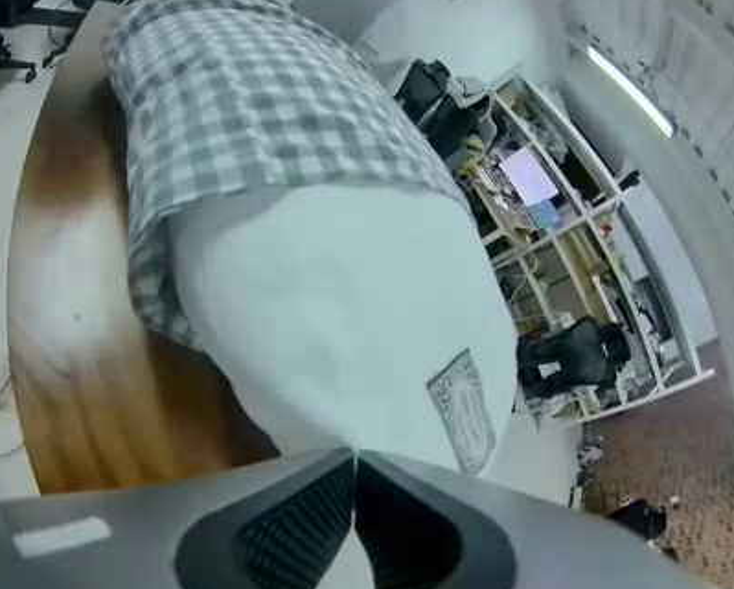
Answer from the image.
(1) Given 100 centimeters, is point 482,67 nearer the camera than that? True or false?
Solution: False.
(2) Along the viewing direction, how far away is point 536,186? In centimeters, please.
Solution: 218.8 centimeters.
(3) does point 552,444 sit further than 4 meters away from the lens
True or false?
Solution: False.
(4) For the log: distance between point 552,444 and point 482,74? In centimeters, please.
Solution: 389.6 centimeters.
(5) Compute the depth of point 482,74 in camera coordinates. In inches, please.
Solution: 91.4 inches.
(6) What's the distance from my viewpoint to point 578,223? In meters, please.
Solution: 2.169 meters.
